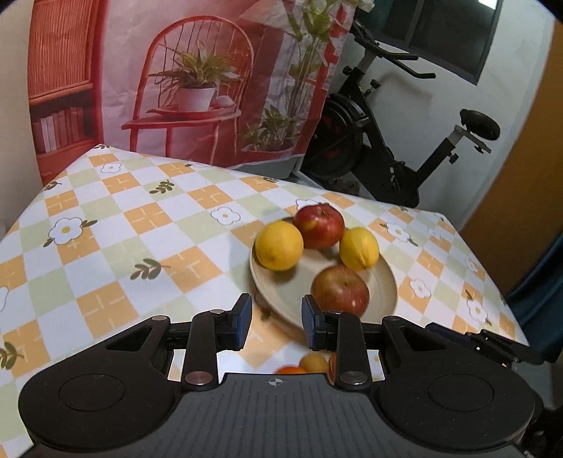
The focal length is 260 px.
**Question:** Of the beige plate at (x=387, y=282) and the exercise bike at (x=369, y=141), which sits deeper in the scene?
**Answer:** the exercise bike

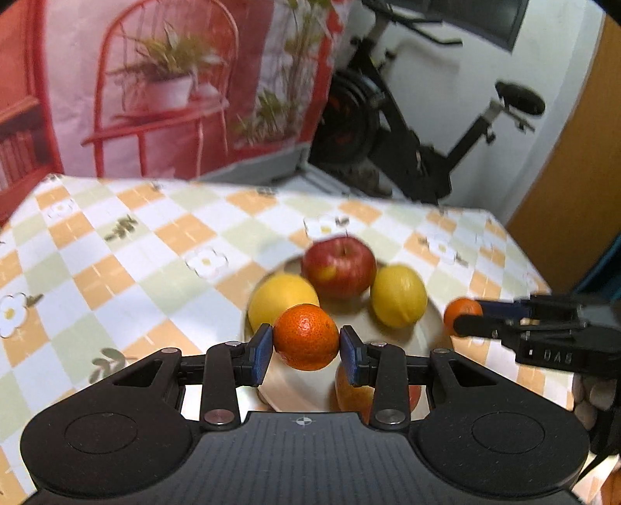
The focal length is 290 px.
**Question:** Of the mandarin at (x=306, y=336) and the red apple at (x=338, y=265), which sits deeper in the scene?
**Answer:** the red apple

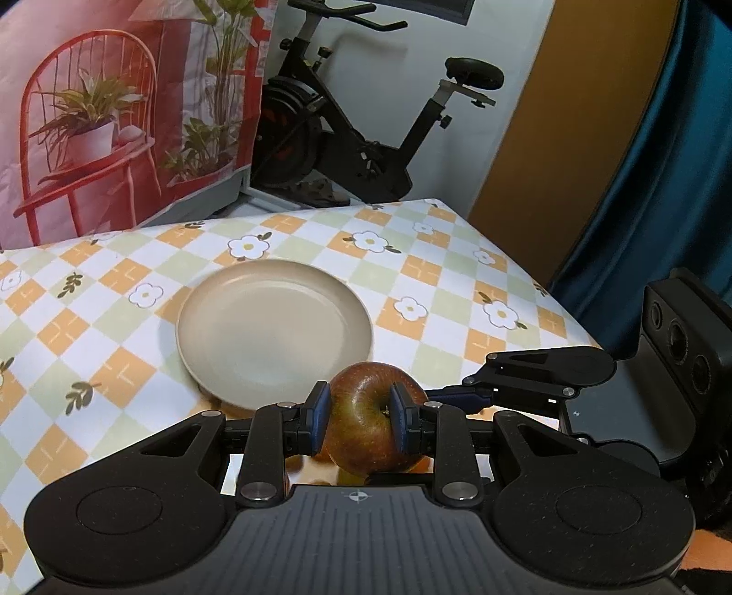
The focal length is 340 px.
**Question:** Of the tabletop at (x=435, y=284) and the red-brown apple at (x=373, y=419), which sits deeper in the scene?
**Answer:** the tabletop

